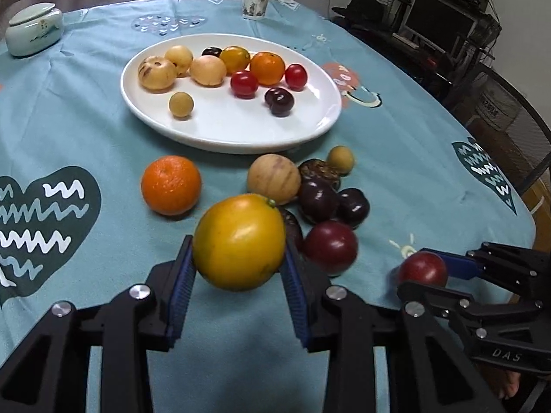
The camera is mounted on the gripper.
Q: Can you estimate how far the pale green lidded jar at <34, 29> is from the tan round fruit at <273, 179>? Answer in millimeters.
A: approx. 516 millimeters
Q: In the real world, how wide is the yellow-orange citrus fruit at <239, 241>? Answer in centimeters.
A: approx. 3.7 centimeters
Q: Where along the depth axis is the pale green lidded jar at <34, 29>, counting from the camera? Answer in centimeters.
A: approx. 34.5 centimeters
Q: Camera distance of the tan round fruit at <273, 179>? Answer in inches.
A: approx. 7.7 inches
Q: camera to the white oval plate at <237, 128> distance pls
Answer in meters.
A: approx. 0.270 meters
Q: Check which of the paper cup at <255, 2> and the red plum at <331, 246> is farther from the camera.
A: the paper cup
